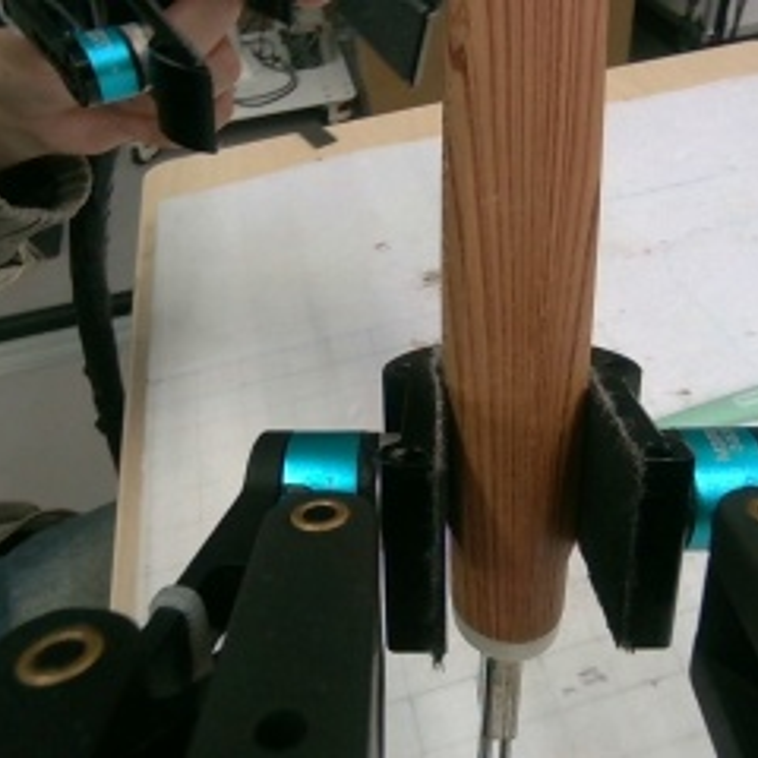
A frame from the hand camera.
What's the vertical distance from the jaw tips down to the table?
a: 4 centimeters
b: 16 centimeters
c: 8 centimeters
b

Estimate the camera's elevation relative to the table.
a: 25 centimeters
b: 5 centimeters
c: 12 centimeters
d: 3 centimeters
a

